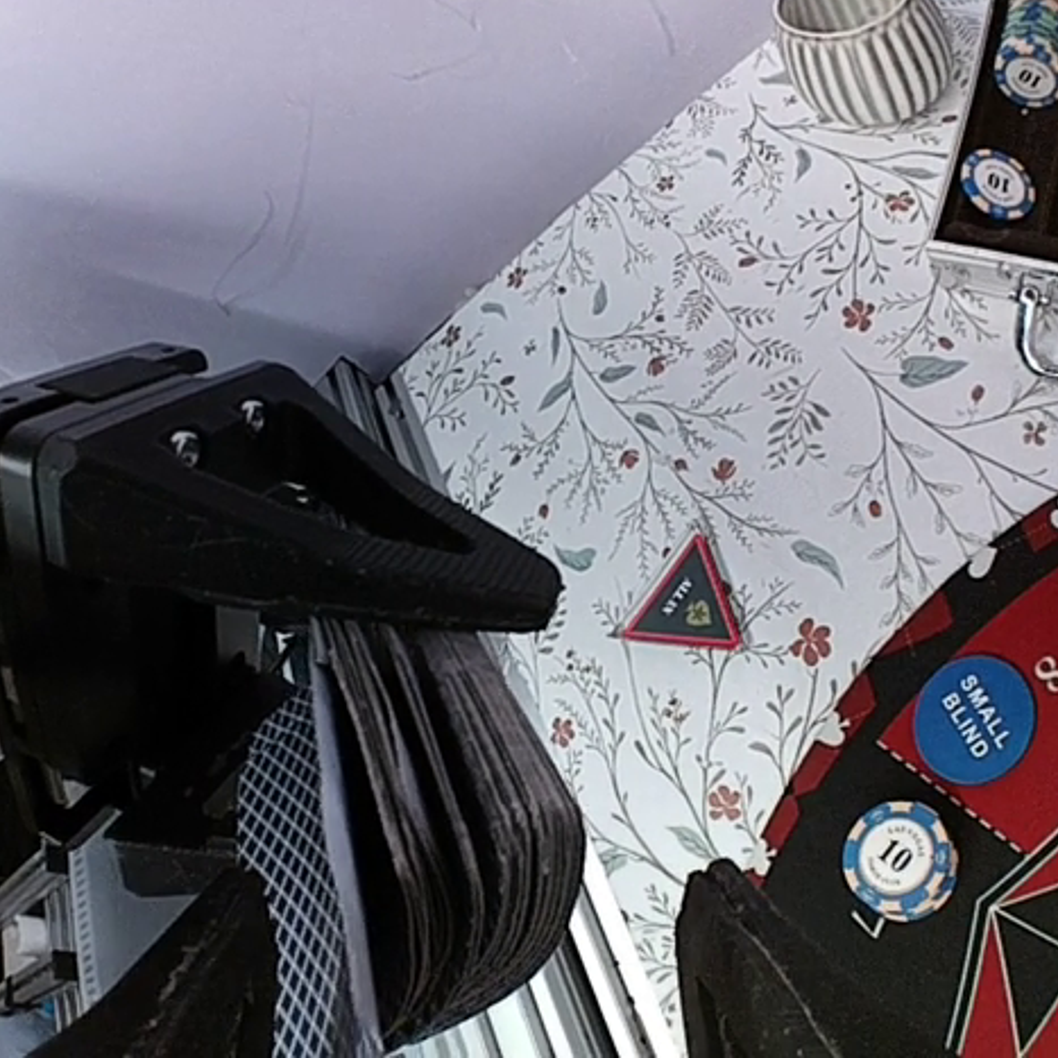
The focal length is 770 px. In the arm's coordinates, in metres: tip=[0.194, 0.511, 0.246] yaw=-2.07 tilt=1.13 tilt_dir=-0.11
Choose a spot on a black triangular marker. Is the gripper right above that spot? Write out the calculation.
Black triangular marker: at (685, 610)
Going straight down, the gripper lands at: (475, 903)
Offset right in the image ≈ -0.058 m, after correcting for the viewing angle (in raw pixels, the point is right of the landing spot)
Offset up in the image ≈ 0.135 m
Image right, in the arm's axes = (cos(yaw), sin(yaw)) = (cos(-2.07), sin(-2.07)) = (-0.479, -0.878)
Image up, in the arm's axes = (-sin(yaw), cos(yaw)) = (0.878, -0.479)
Move = offset right × image right + offset up × image up = -0.058 × (-0.479, -0.878) + 0.135 × (0.878, -0.479) = (0.146, -0.014) m
New position = tip + move = (0.194, 0.511) + (0.146, -0.014) = (0.340, 0.497) m
Distance to move = √(0.146² + (-0.014)²) = 0.147 m
Lined up (within 0.02 m)? 0.147 ≥ 0.02, so no
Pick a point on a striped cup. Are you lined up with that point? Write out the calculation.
Striped cup: at (862, 32)
Going straight down, the gripper lands at: (475, 903)
Offset right in the image ≈ 0.141 m
Offset up in the image ≈ 0.354 m
Image right, in the arm's axes = (cos(yaw), sin(yaw)) = (cos(-2.07), sin(-2.07)) = (-0.479, -0.878)
Image up, in the arm's axes = (-sin(yaw), cos(yaw)) = (0.878, -0.479)
Move = offset right × image right + offset up × image up = 0.141 × (-0.479, -0.878) + 0.354 × (0.878, -0.479) = (0.243, -0.293) m
New position = tip + move = (0.194, 0.511) + (0.243, -0.293) = (0.437, 0.218) m
Distance to move = √(0.243² + (-0.293)²) = 0.381 m
Lined up (within 0.02 m)? 0.381 ≥ 0.02, so no
